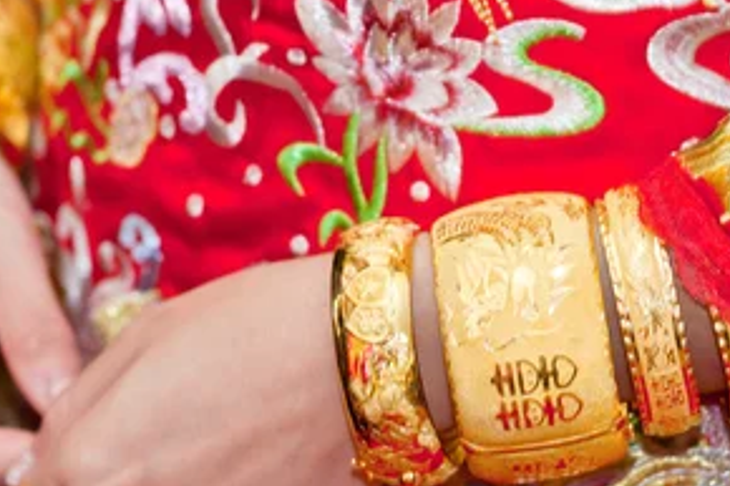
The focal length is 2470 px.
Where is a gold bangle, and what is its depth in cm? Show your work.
Location: (527, 341)
Opposite edges: (504, 200), (550, 477)
Size in the image = sqrt((550 - 504)^2 + (477 - 200)^2) = 281 px
Real size ≈ 6.3 cm
Depth = focal length * real size / size in the image = 2470 * 6.3 / 281 = 55.4 cm
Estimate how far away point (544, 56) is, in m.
0.583
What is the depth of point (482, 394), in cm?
55.5
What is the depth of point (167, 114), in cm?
63.5
